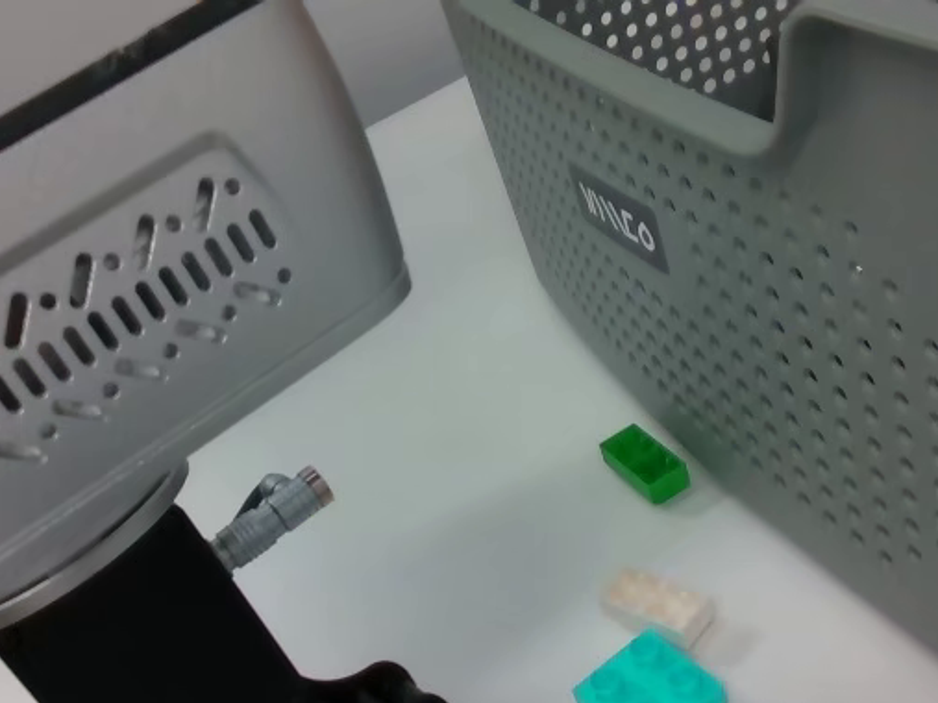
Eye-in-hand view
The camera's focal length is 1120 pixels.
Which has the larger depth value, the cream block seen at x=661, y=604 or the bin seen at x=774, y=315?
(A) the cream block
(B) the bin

(A) the cream block

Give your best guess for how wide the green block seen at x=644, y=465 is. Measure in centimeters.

1.8 centimeters

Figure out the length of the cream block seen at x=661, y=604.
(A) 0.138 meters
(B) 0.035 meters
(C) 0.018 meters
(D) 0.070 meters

(B) 0.035 meters

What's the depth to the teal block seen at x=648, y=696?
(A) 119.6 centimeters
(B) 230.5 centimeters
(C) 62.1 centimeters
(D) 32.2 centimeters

(D) 32.2 centimeters

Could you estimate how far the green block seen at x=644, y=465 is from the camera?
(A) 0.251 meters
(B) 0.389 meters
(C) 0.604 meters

(B) 0.389 meters

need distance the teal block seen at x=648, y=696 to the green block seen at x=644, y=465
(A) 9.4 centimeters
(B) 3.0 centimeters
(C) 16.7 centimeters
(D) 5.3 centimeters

(A) 9.4 centimeters

